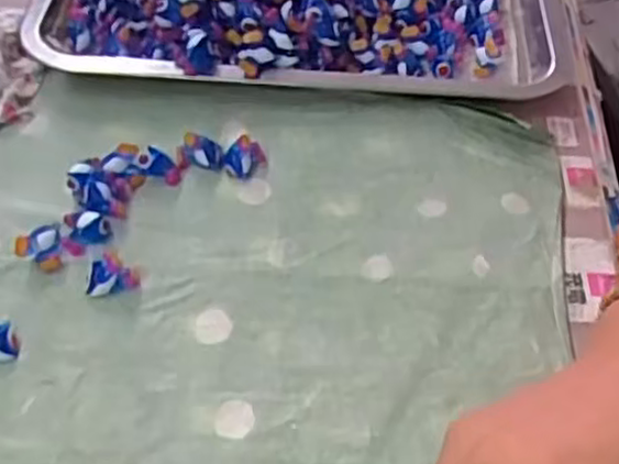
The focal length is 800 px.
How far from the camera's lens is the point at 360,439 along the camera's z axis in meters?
0.335

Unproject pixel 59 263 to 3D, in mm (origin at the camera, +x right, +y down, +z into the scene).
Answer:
(-114, 14, 380)

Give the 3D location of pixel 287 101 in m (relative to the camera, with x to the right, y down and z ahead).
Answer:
(-0.012, -0.073, 0.447)

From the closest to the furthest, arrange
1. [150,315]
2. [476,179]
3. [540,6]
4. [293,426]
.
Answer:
1. [293,426]
2. [150,315]
3. [476,179]
4. [540,6]

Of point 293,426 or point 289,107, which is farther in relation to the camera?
point 289,107

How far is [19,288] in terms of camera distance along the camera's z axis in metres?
0.380

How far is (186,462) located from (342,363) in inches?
3.08

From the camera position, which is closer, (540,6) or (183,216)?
(183,216)

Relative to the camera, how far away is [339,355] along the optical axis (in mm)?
359

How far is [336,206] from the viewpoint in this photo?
0.412 metres

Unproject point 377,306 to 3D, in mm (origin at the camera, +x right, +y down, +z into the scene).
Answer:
(32, 35, 375)

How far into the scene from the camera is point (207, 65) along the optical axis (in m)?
0.436

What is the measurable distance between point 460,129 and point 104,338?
0.216 meters

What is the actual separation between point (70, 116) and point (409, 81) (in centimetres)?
18.5

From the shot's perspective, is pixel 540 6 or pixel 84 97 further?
pixel 540 6

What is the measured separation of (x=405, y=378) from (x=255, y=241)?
0.101m

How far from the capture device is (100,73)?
1.436 feet

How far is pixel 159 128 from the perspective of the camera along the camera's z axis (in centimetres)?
45.0

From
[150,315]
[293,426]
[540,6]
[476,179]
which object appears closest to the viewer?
[293,426]

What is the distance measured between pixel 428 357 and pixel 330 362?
1.75 inches

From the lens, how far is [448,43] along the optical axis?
466mm

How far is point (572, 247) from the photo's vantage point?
0.395 metres
